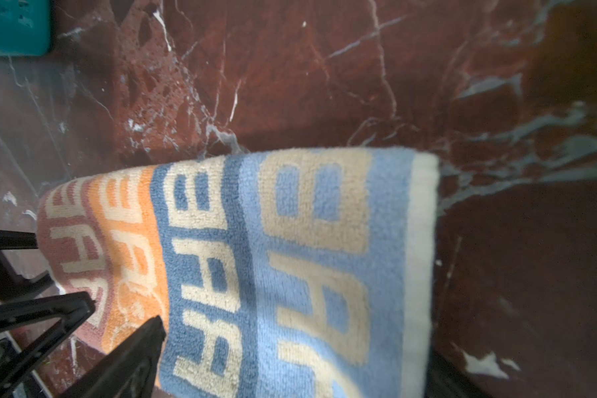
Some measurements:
Horizontal and vertical move so the jaws point at the teal basket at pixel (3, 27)?
1: right: 0.203 m; down: 0.122 m 2: left: 0.203 m; down: 0.122 m 3: left: 0.203 m; up: 0.122 m 4: right: 0.203 m; up: 0.122 m

3

how to center the jaws on the cloth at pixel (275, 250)? left or right, up or down, how much
1: right: 0.003 m; up: 0.031 m 2: right: 0.003 m; down: 0.031 m

1

What is the depth value of the teal basket?
1: 0.092 m 2: 0.173 m 3: 0.324 m

2

How far is the cloth in front of your fingers, counting only the gripper's forward direction in m?

0.009 m

